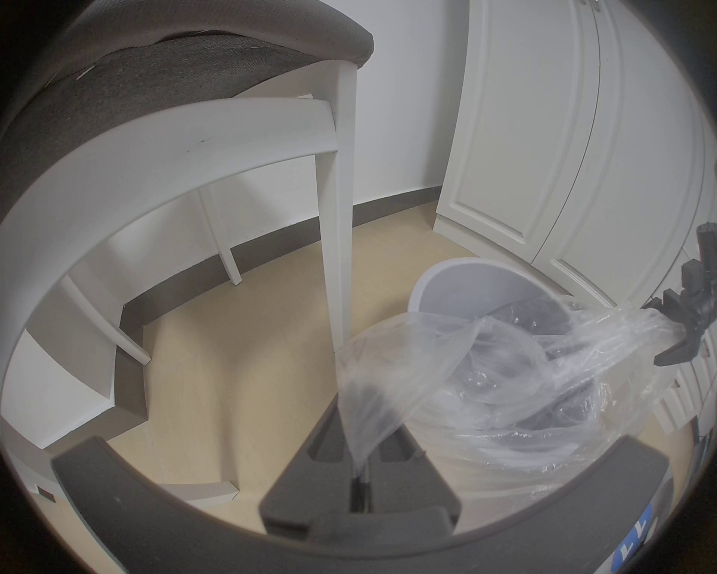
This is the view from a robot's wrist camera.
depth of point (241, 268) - 51.9 centimeters
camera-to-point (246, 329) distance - 40.5 centimeters
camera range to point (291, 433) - 26.8 centimeters
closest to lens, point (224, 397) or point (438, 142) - point (224, 397)
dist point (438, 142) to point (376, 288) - 83.1 centimeters
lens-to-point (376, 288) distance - 51.8 centimeters
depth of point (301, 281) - 52.4 centimeters
